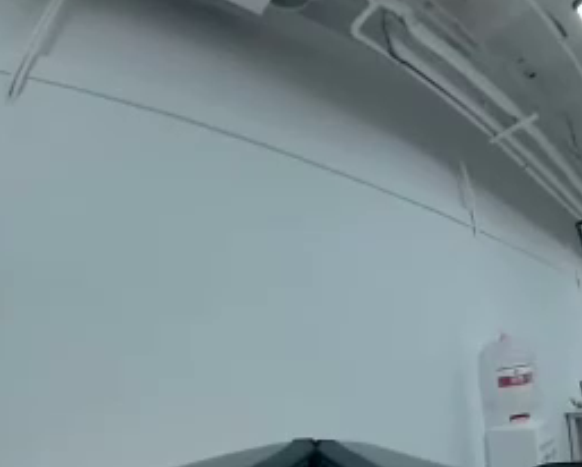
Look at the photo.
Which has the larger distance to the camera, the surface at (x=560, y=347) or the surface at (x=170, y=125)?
surface at (x=560, y=347)
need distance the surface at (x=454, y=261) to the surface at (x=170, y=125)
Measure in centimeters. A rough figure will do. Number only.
153
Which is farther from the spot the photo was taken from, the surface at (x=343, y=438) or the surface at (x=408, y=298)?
surface at (x=408, y=298)
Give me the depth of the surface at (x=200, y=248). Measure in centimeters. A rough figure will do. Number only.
106
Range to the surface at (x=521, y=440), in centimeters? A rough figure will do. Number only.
117
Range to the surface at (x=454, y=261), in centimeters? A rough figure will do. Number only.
175
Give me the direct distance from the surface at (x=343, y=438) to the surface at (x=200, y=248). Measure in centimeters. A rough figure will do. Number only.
79
